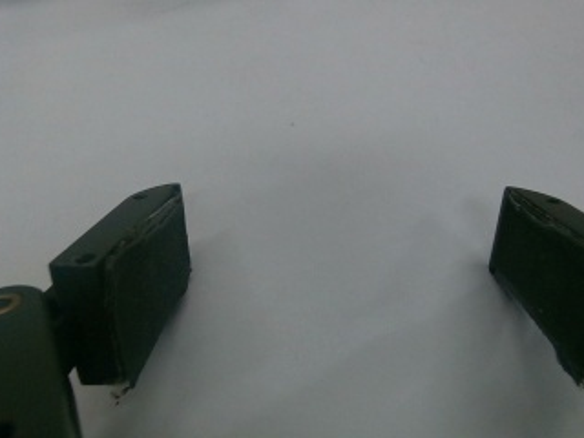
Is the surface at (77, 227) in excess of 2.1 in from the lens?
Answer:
Yes.
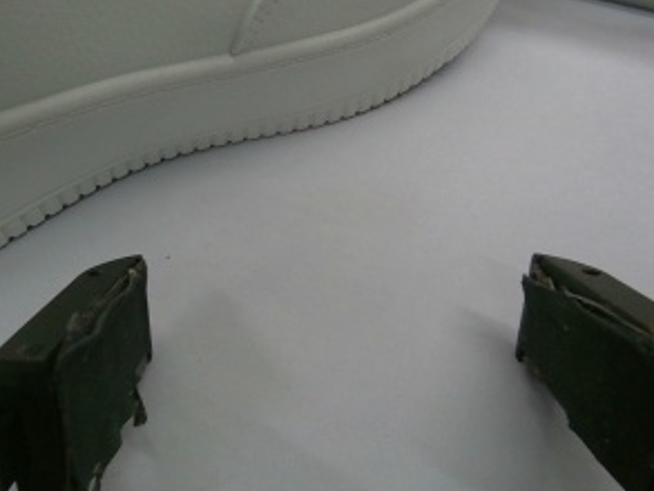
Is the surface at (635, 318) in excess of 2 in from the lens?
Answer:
Yes.
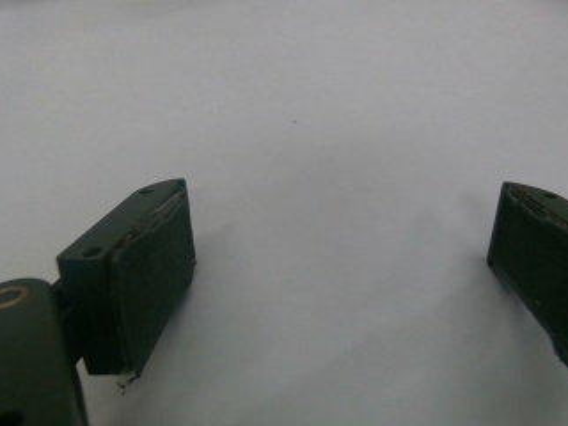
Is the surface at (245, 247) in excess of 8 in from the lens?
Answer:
No.
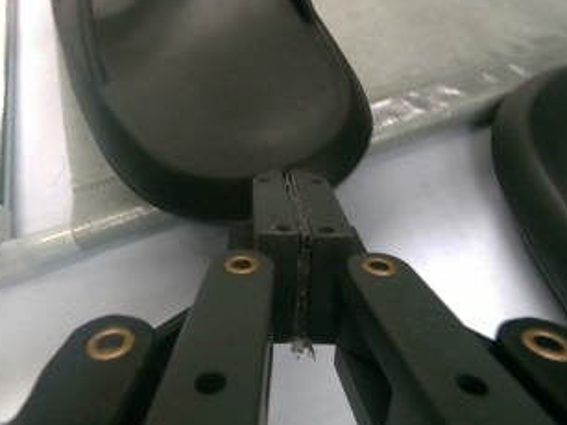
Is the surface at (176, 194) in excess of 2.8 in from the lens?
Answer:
Yes.
